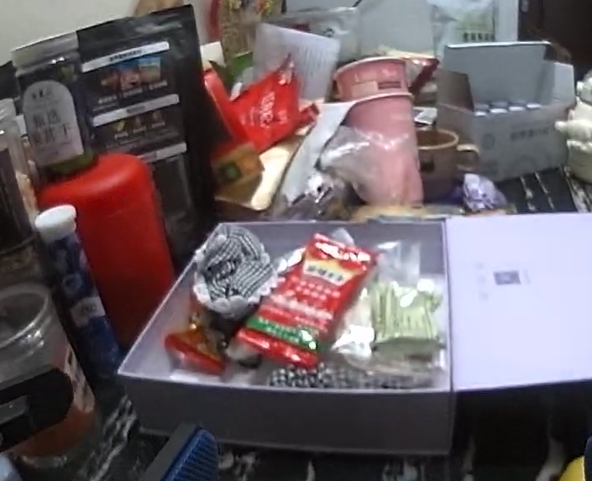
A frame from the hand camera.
1. which is deeper the point at (191, 217) or the point at (521, 258)
point at (191, 217)
2. The point at (264, 358) or the point at (574, 117), which one's closer?
point at (264, 358)
3. is the point at (39, 289) more distant from the lens than the point at (334, 262)
Reply YES or NO.
NO
